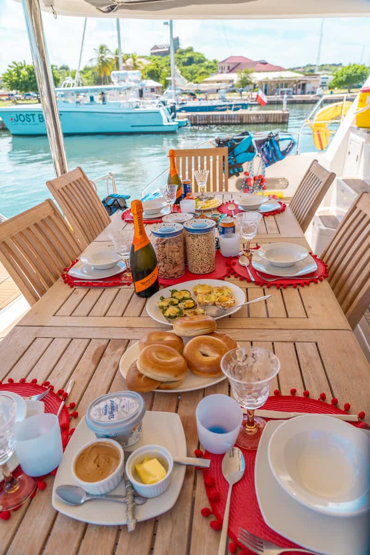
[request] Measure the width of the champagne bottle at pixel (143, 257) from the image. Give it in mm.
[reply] Around 73 millimeters.
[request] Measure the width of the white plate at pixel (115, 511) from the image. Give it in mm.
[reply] Around 240 millimeters.
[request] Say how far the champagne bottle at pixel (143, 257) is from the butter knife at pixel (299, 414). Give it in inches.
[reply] Around 24.7 inches.
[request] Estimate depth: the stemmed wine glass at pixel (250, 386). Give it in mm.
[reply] Around 762 millimeters.
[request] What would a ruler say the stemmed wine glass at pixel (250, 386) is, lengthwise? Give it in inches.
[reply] Around 7.2 inches.
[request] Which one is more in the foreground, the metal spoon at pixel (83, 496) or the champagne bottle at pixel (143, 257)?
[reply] The metal spoon.
